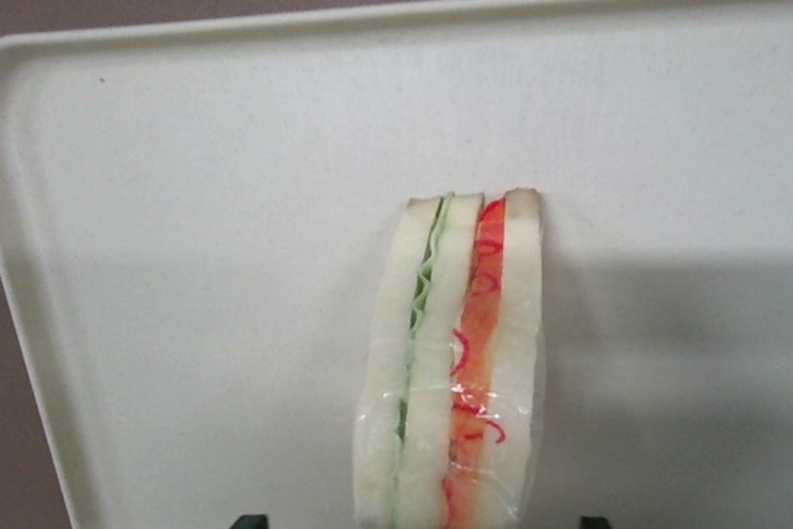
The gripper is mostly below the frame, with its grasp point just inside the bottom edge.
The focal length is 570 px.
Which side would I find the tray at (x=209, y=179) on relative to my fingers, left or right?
Left

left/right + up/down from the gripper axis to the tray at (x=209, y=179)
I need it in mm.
86 millimetres left, 106 millimetres up

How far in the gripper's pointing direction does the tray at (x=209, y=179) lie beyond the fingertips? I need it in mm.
Around 67 millimetres

